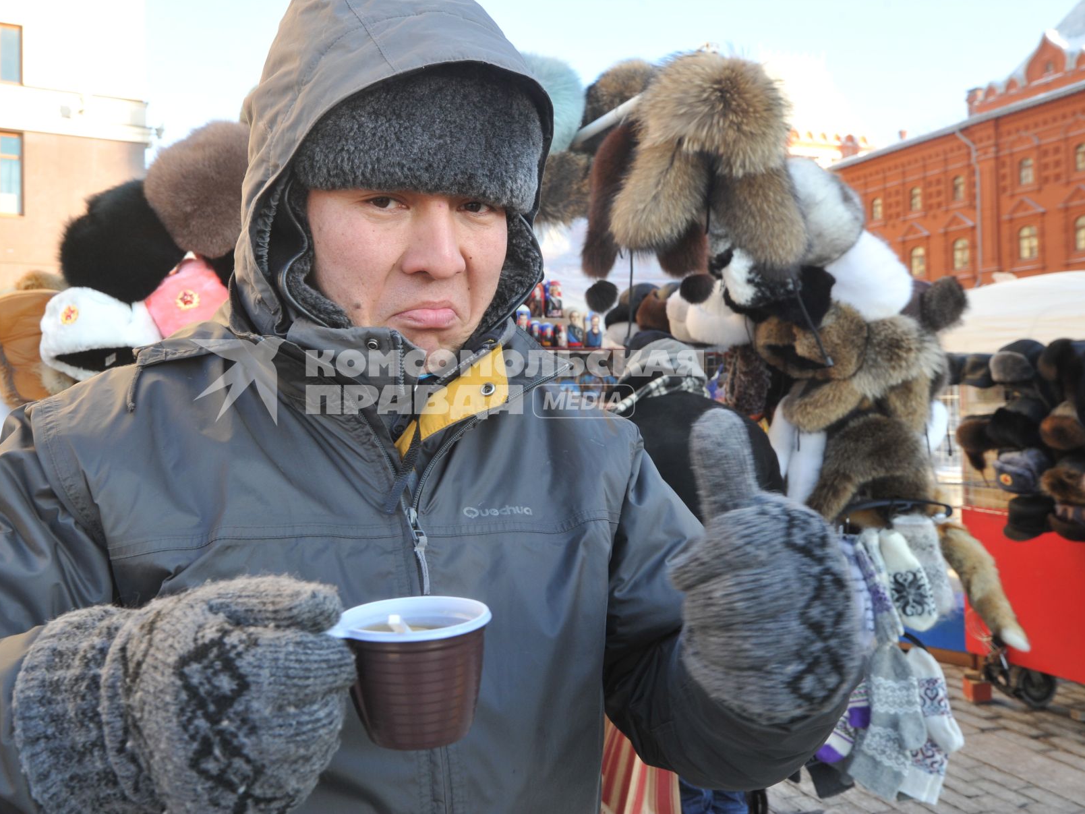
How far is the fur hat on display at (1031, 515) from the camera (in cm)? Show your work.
Edges: (1003, 529), (1052, 529)
Actual size ≈ 28.5 cm
Size in the image = 1052 - 1003 = 49 px
Focal length ≈ 830 px
Depth = focal length × actual size / size in the image = 830 × 28.5 / 49 = 482.8 cm
